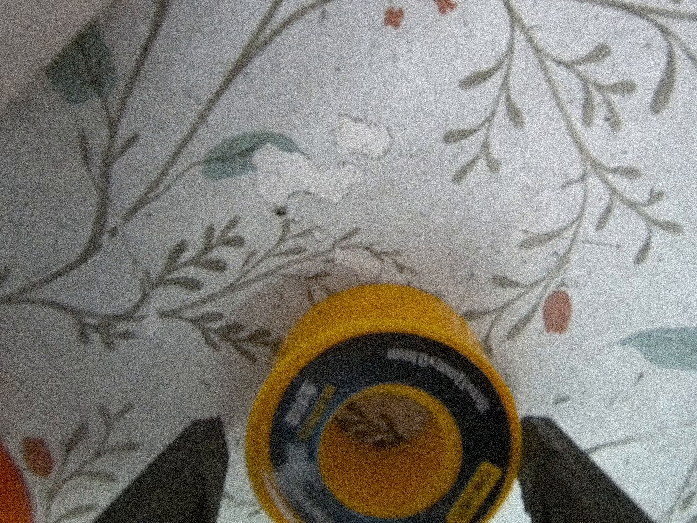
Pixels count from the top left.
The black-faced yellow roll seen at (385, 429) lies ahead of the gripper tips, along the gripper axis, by 5 millimeters.
